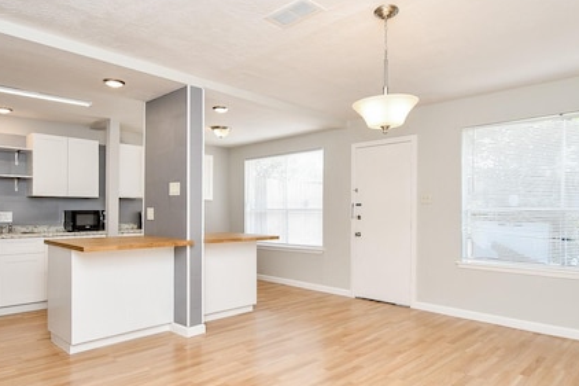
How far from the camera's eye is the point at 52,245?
3657 millimetres

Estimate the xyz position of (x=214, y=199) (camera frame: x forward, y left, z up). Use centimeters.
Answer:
(766, 144, -14)

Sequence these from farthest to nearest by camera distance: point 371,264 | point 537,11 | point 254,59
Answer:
point 371,264, point 254,59, point 537,11

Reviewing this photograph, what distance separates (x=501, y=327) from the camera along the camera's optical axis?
419 centimetres

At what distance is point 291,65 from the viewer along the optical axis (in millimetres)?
3661

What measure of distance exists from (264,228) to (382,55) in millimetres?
4326

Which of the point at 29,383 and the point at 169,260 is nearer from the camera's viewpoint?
the point at 29,383

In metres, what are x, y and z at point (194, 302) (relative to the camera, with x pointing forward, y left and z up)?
(3.90, 0.94, -1.09)

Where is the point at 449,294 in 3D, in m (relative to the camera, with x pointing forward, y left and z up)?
(4.69, -1.90, -1.21)

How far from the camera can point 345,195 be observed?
584cm

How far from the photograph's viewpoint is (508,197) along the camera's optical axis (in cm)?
435

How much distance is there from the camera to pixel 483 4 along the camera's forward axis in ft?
8.50

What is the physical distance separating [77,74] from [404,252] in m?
4.10

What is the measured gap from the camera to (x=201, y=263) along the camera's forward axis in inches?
158

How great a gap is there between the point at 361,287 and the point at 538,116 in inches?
117

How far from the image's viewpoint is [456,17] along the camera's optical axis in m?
2.75

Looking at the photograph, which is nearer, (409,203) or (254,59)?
(254,59)

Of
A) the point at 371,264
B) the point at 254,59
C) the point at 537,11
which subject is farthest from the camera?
the point at 371,264

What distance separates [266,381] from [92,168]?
13.6ft

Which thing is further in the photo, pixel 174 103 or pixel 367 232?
pixel 367 232

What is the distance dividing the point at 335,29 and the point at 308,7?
0.38m

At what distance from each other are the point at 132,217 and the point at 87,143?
4.46ft

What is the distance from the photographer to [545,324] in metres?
3.98
